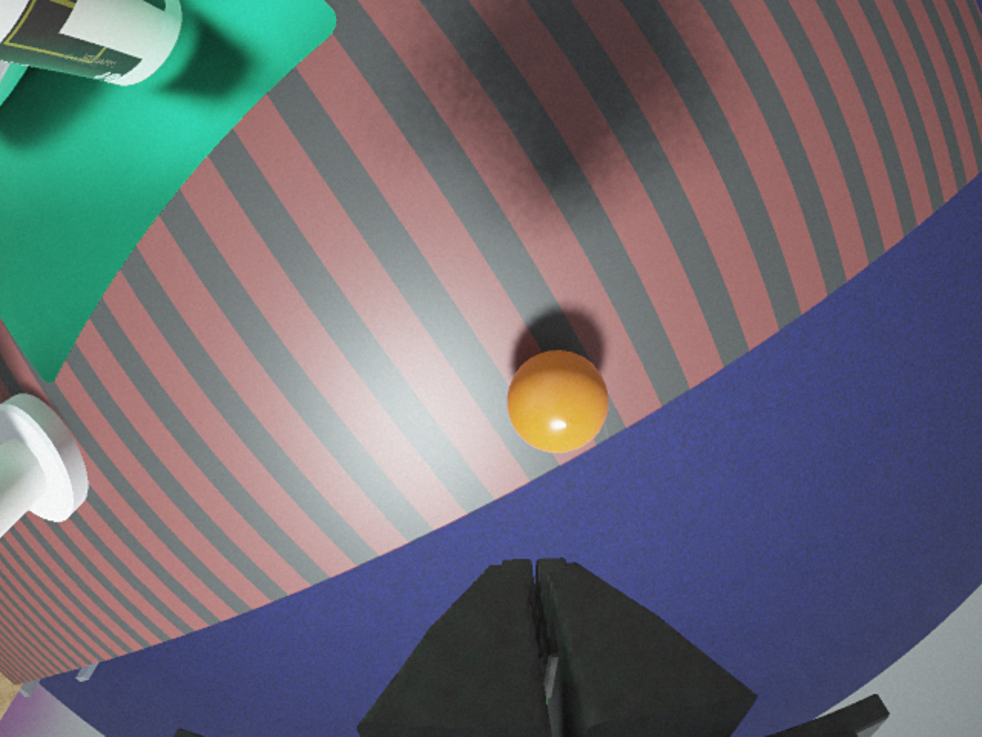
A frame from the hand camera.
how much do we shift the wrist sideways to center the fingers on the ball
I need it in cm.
Right by 1.7 centimeters

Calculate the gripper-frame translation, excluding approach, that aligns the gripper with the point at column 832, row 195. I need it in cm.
Right by 17.1 centimeters / up by 10.1 centimeters

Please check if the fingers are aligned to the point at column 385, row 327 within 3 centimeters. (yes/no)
No

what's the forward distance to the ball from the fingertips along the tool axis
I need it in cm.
Around 8.8 centimeters

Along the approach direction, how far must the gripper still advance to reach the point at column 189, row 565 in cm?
Around 12.4 centimeters

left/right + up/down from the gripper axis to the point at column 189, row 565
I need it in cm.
Left by 20.4 centimeters / down by 13.2 centimeters

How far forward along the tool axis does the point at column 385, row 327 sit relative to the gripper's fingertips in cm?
Around 12.4 centimeters

